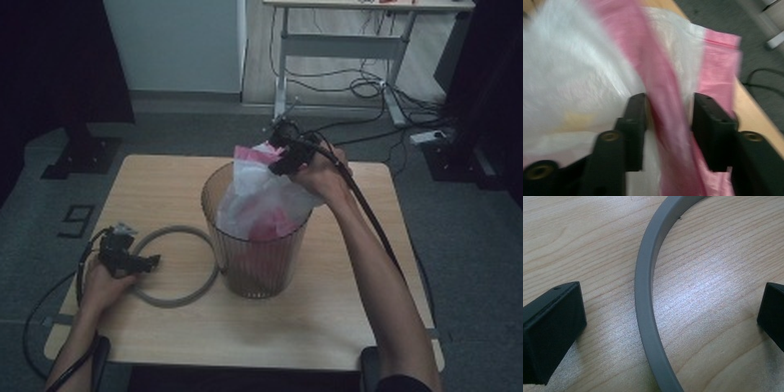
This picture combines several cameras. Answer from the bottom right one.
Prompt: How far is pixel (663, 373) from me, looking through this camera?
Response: 6.6 cm.

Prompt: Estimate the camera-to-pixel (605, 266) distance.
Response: 11.0 cm.

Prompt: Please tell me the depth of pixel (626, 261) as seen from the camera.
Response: 11.1 cm.

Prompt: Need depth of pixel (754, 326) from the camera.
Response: 9.4 cm.

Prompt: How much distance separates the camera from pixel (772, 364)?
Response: 8.6 cm.

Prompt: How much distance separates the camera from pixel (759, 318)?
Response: 9.3 cm.

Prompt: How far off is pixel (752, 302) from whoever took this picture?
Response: 9.9 cm.

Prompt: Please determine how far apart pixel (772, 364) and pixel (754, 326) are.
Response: 2.0 cm.

